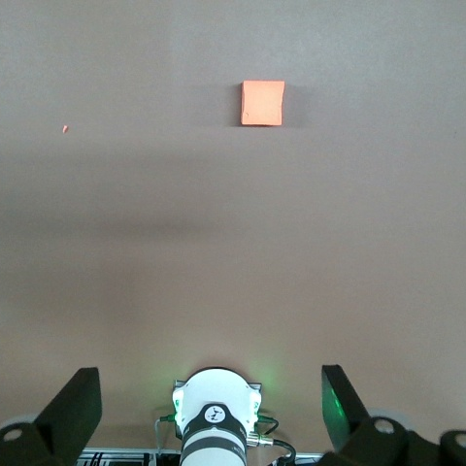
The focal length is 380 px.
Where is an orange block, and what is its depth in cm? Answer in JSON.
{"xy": [263, 96], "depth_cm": 57.0}
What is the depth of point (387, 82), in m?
0.588
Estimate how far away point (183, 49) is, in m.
0.575
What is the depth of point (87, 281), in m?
0.718
